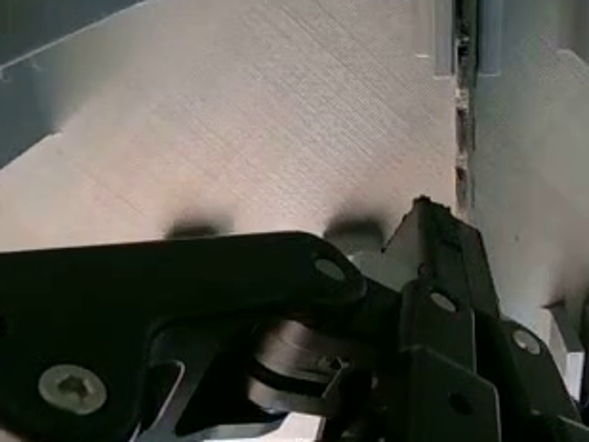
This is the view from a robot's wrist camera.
So which is further, pixel x=4, y=145 or pixel x=231, y=319?
Answer:
Pixel x=4, y=145 is more distant.
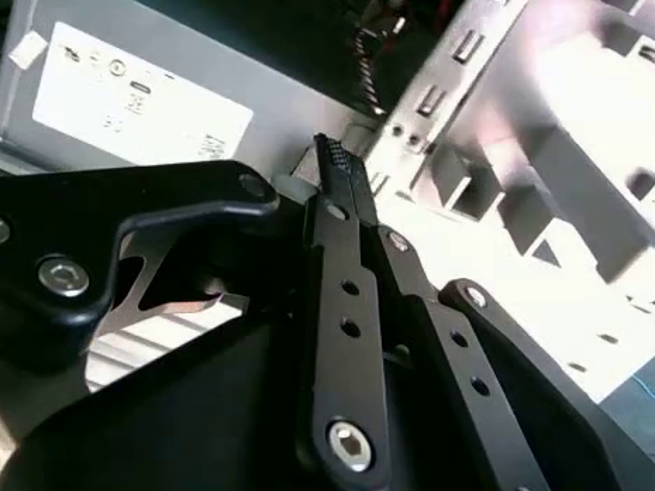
So which is further, pixel x=562, y=131 or pixel x=52, y=65?
Answer:
Pixel x=562, y=131 is more distant.
